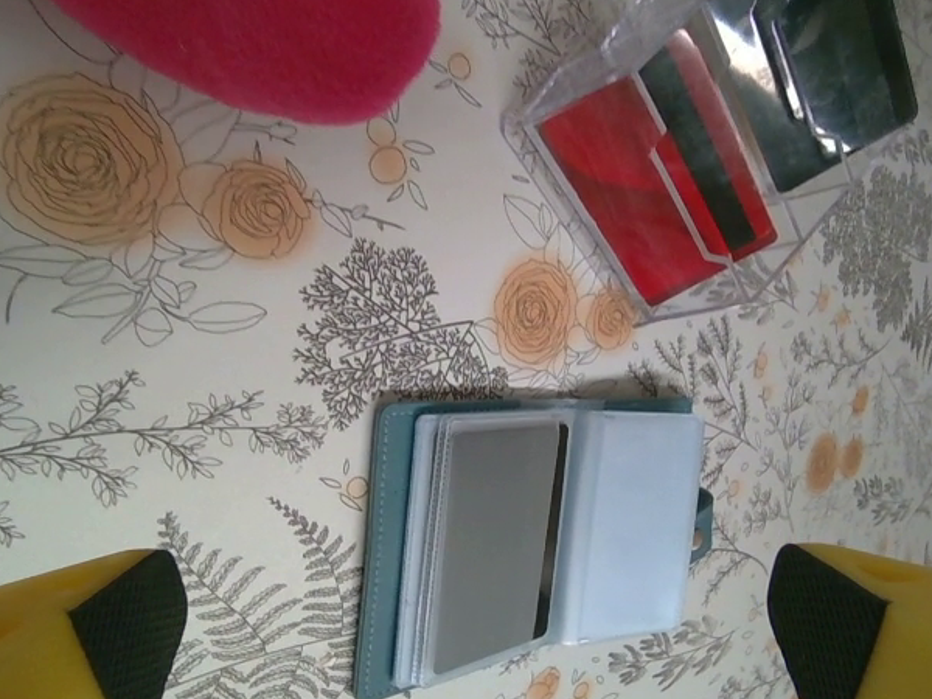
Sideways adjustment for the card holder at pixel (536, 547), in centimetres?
2.6 cm to the right
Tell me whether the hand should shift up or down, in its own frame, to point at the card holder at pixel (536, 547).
down
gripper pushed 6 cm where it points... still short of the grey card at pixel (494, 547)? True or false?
true
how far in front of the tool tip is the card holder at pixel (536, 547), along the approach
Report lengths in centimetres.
10.5 cm
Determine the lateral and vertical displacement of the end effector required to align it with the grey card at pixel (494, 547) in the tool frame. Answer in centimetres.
0.9 cm to the right / 8.7 cm down
